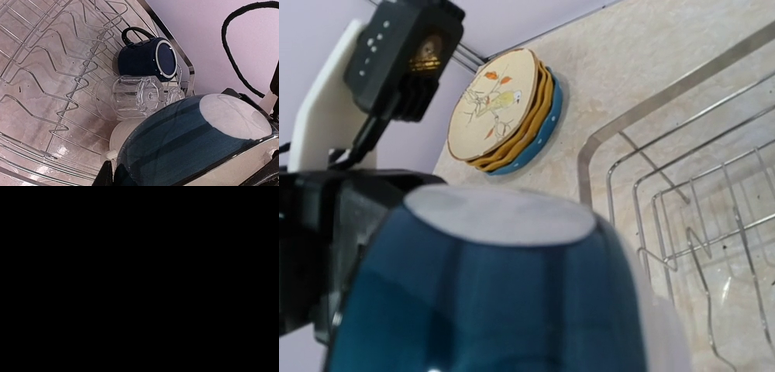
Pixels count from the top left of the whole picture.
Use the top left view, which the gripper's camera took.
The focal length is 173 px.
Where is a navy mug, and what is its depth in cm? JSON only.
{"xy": [146, 59], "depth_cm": 29.0}
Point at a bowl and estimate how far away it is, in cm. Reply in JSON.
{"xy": [190, 144], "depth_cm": 6.5}
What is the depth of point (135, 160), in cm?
7.5
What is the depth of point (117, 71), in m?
0.37
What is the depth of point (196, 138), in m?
0.07
